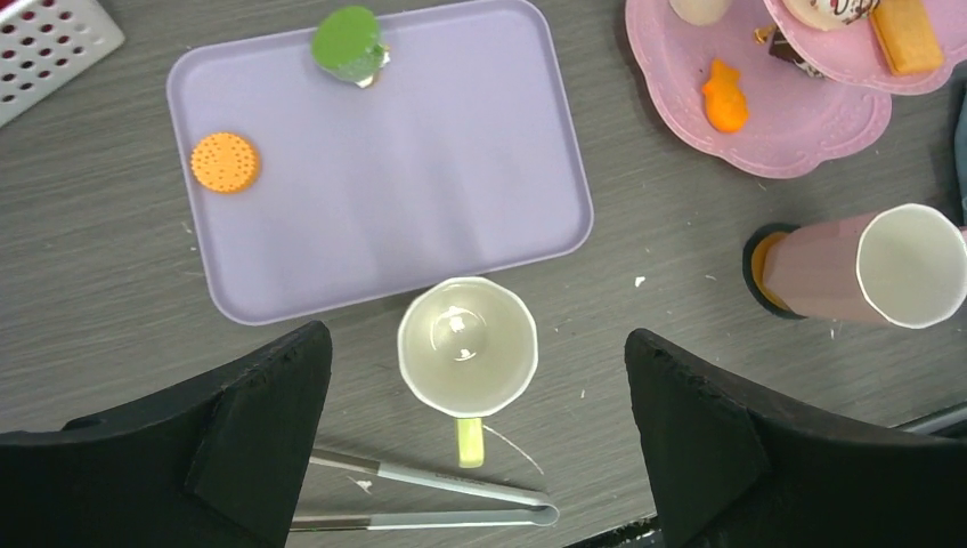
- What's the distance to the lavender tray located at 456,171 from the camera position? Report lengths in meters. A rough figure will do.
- It's 0.40 meters away.
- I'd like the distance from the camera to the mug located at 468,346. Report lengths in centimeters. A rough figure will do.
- The depth is 39 centimeters.
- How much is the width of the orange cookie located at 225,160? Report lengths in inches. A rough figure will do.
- Probably around 2 inches.
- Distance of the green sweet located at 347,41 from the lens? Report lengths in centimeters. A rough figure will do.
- Close to 36 centimeters.
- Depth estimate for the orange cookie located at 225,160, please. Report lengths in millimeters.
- Around 375 millimeters.
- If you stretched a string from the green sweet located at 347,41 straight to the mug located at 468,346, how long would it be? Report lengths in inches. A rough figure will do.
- My estimate is 10 inches.
